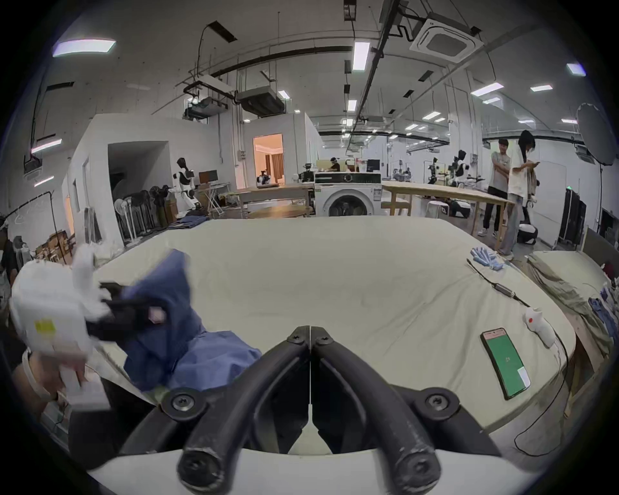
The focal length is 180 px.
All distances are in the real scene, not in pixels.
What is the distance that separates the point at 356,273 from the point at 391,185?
1.282 metres

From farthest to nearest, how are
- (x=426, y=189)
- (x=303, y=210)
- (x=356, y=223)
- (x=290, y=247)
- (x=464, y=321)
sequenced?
(x=303, y=210) → (x=426, y=189) → (x=356, y=223) → (x=290, y=247) → (x=464, y=321)

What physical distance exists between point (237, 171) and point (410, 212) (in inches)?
219.76

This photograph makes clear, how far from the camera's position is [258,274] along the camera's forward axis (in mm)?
526

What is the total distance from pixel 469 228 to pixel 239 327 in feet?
13.128

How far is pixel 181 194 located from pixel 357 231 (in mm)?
3991

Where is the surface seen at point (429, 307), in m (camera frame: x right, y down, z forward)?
(0.273, 0.135, 0.344)

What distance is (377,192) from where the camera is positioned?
1463 mm

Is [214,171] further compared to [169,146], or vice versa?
[214,171]

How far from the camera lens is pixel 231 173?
18.277ft

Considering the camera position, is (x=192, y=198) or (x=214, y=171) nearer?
(x=192, y=198)

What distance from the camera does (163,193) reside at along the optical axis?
3.504m

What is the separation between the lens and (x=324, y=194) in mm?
1543

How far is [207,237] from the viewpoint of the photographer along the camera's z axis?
887mm

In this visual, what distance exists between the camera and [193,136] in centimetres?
425.1

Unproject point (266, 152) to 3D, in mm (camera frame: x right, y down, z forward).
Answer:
(-1674, -3652, 6338)

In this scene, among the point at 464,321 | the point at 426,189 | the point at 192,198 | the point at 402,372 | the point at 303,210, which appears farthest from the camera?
the point at 192,198

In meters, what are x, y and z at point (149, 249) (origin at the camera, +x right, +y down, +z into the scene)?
(-0.877, 0.011, 0.754)

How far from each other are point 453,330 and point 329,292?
11.62 inches

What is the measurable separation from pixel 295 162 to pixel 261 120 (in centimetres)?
211.2

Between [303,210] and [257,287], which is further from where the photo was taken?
[303,210]

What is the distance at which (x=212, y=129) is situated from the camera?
4.976 metres

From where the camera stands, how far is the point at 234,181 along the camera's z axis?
18.583 feet
